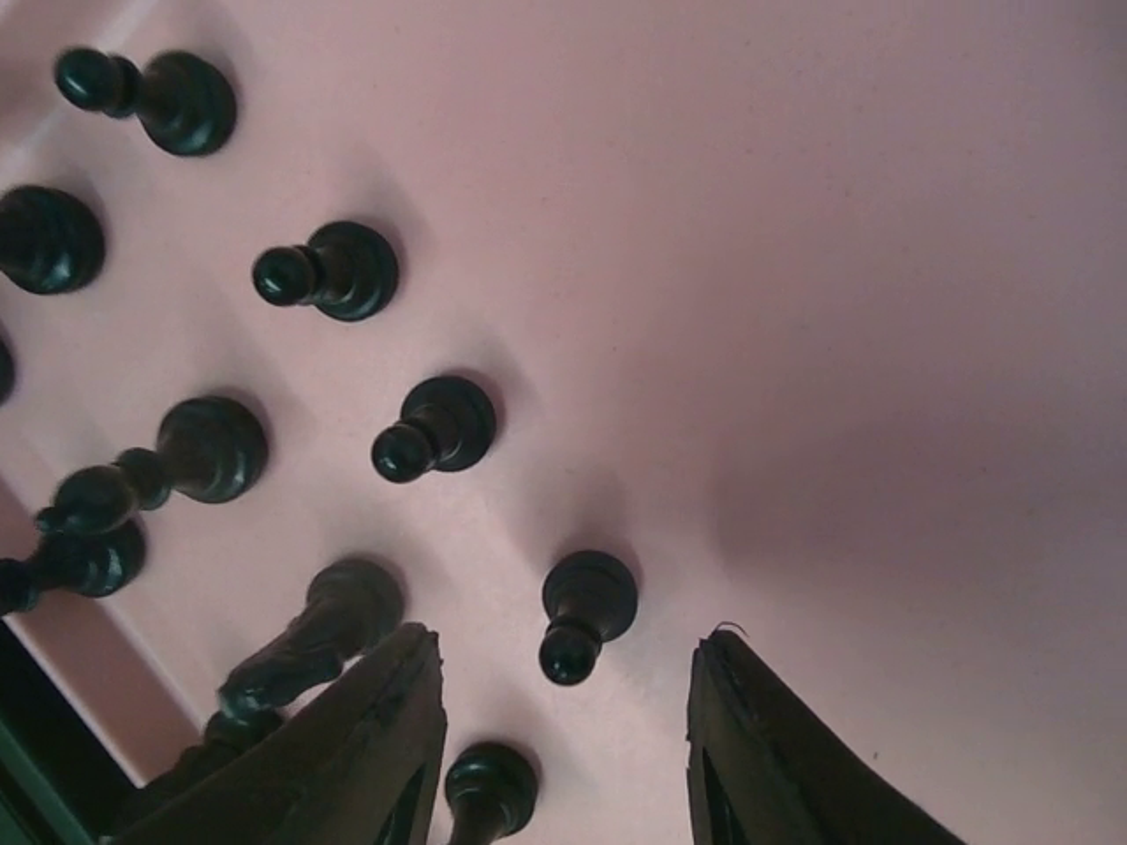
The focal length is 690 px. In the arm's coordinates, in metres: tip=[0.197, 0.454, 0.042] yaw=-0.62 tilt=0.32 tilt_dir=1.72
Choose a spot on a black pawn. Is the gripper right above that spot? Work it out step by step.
Black pawn: pixel (444, 432)
Going straight down, the gripper lands at: (573, 663)
Offset right in the picture ≈ -0.022 m
Offset up in the picture ≈ 0.030 m
Picture right, in the arm's axes = (cos(yaw), sin(yaw)) = (cos(-0.62), sin(-0.62)) = (0.814, -0.581)
Picture up, in the arm's axes = (-sin(yaw), cos(yaw)) = (0.581, 0.814)
Move = offset right × picture right + offset up × picture up = -0.022 × (0.814, -0.581) + 0.030 × (0.581, 0.814) = (0.000, 0.037) m
Target = tip + move = (0.197, 0.454) + (0.000, 0.037) = (0.197, 0.491) m
Length of the move = √(0.000² + 0.037²) = 0.037 m
Lined up (within 0.02 m)? 0.037 ≥ 0.02, so no
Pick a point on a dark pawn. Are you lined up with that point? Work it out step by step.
Dark pawn: pixel (182, 97)
Going straight down, the gripper lands at: (573, 663)
Offset right in the picture ≈ -0.064 m
Offset up in the picture ≈ 0.079 m
Picture right, in the arm's axes = (cos(yaw), sin(yaw)) = (cos(-0.62), sin(-0.62)) = (0.814, -0.581)
Picture up, in the arm's axes = (-sin(yaw), cos(yaw)) = (0.581, 0.814)
Move = offset right × picture right + offset up × picture up = -0.064 × (0.814, -0.581) + 0.079 × (0.581, 0.814) = (-0.006, 0.101) m
Target = tip + move = (0.197, 0.454) + (-0.006, 0.101) = (0.191, 0.555) m
Length of the move = √((-0.006)² + 0.101²) = 0.101 m
Lined up (within 0.02 m)? 0.101 ≥ 0.02, so no
